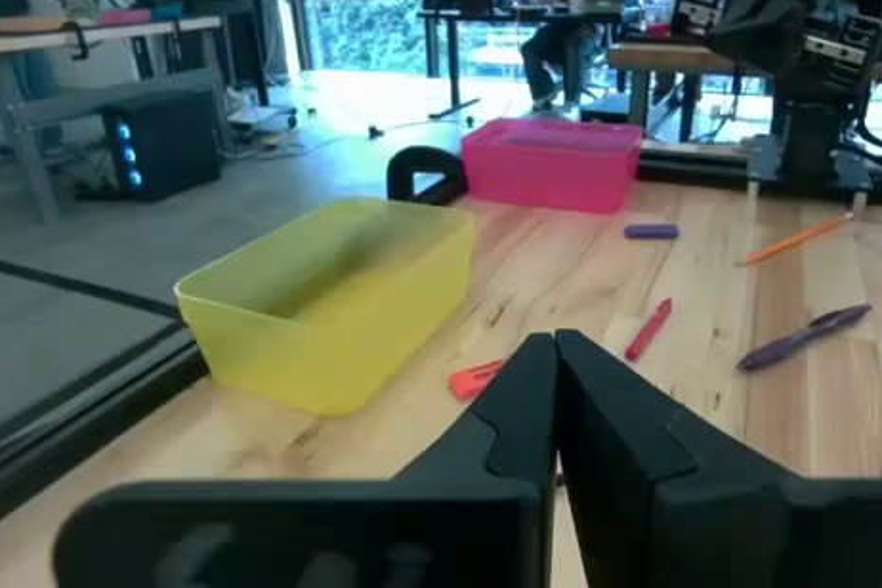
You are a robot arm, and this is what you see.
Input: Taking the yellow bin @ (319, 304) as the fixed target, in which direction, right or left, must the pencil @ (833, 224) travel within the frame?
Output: left
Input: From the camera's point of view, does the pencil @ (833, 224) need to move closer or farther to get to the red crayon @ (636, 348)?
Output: closer
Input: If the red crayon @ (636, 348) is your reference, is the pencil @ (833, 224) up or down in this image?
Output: up
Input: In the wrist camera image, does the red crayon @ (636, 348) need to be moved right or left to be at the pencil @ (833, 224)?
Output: right
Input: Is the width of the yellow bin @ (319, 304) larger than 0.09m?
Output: yes
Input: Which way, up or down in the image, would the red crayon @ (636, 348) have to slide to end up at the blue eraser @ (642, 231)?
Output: up
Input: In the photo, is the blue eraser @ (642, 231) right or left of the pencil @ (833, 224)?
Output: left
